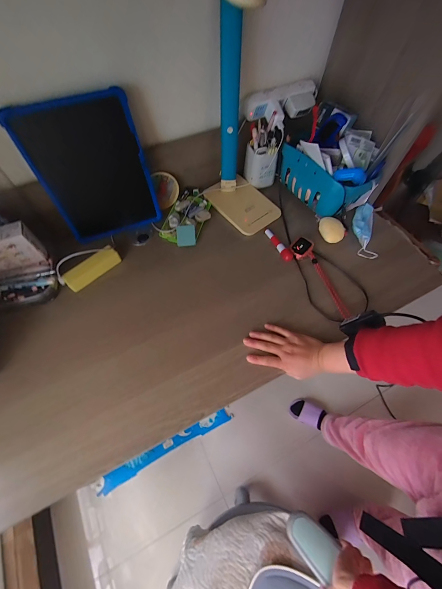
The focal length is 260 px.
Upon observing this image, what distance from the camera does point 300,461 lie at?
1.12 metres

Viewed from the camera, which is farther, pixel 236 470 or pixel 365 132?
pixel 236 470

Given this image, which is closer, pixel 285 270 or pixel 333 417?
pixel 285 270

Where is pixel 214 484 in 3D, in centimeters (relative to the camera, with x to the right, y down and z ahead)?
(-2.3, 77.0, 106.7)

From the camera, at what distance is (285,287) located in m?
0.59

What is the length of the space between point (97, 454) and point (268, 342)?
357mm

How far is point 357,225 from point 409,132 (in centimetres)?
20.8

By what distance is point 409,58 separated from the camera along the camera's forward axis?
60.3 centimetres

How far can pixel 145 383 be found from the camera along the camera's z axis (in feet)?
1.65

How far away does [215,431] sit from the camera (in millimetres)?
1154

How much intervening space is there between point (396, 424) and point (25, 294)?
3.114 feet

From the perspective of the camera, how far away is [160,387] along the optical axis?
499 millimetres

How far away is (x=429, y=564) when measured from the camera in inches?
13.63

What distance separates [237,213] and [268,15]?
1.315 ft

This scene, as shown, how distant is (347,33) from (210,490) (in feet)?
4.94

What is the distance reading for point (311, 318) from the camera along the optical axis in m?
0.56

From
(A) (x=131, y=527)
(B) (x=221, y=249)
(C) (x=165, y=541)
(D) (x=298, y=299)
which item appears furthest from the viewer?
(A) (x=131, y=527)

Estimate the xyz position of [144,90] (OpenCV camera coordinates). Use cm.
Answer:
(-16.3, -43.5, 54.6)

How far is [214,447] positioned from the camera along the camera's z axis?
1.13 metres

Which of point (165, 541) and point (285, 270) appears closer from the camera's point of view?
point (285, 270)

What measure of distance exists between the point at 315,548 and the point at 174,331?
0.48 metres

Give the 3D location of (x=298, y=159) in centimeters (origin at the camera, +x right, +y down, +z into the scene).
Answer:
(18.5, -32.1, 60.7)

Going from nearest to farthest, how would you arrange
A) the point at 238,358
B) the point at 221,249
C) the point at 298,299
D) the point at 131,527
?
the point at 238,358 → the point at 298,299 → the point at 221,249 → the point at 131,527
